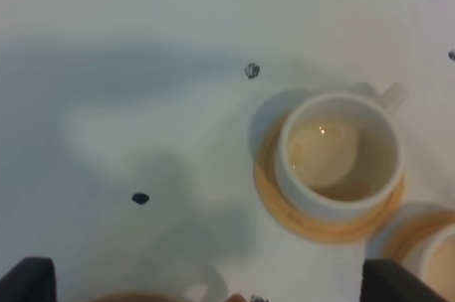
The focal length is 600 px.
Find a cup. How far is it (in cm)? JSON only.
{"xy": [339, 160], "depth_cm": 30.1}
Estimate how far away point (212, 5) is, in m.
0.337
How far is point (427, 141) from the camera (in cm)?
30.8
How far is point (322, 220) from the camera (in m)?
0.289
